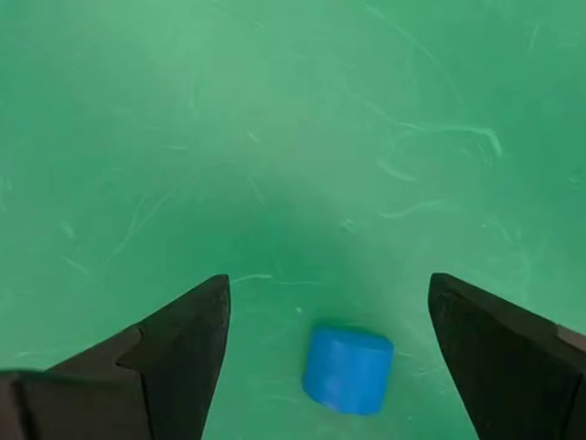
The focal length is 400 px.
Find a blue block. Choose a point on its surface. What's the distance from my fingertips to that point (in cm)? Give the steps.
Where the fingertips would meet: pixel (328, 289), depth ≈ 10.9 cm
Blue block: pixel (352, 355), depth ≈ 16.5 cm
Forward = object depth - fingertip depth = 16.5 - 10.9 = 5.6 cm
Right of the fingertips ≈ 1.6 cm
Down from the fingertips ≈ 3.7 cm
Total distance = √(forward² + right² + down²) = √(5.6² + 1.6² + 3.7²) = 6.9 cm
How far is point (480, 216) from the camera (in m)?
0.187
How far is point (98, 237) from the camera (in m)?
0.176
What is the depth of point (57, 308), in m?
0.176
